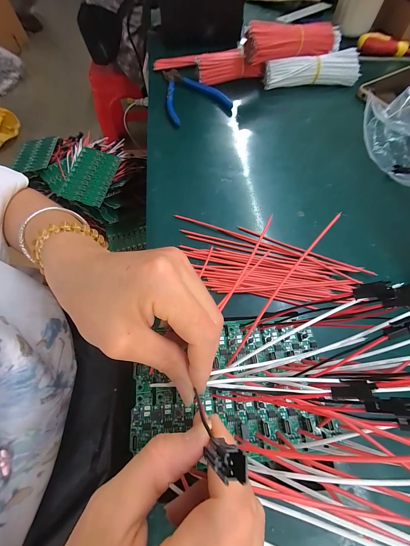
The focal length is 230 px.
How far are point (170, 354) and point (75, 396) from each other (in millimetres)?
217

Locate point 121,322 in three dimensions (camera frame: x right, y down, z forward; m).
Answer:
(-0.043, 0.026, 0.118)

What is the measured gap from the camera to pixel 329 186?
287 mm

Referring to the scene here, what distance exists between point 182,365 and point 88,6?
4.629ft

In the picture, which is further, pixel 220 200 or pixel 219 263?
pixel 220 200

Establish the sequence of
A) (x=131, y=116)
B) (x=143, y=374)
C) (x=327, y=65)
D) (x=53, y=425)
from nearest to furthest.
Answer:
(x=143, y=374), (x=53, y=425), (x=327, y=65), (x=131, y=116)

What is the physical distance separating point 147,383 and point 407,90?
451 mm

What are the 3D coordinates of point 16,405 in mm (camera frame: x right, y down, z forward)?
(-161, 114, 196)

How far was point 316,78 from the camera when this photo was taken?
359 millimetres

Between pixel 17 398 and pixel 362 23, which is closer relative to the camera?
pixel 17 398

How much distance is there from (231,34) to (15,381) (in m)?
0.62

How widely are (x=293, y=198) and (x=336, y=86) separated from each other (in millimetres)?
259

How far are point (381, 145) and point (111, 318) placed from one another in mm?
388

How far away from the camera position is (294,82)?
14.38 inches

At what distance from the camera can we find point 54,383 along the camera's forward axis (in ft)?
0.72

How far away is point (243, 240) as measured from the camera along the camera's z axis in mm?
248

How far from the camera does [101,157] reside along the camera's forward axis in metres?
0.53

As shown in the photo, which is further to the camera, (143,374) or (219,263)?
(219,263)

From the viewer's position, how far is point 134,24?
0.87 meters

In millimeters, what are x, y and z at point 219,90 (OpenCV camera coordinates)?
(23, -293, 367)

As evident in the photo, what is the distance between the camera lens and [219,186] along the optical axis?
286 millimetres

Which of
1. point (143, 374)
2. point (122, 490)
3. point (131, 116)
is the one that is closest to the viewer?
point (122, 490)

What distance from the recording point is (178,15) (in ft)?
1.56
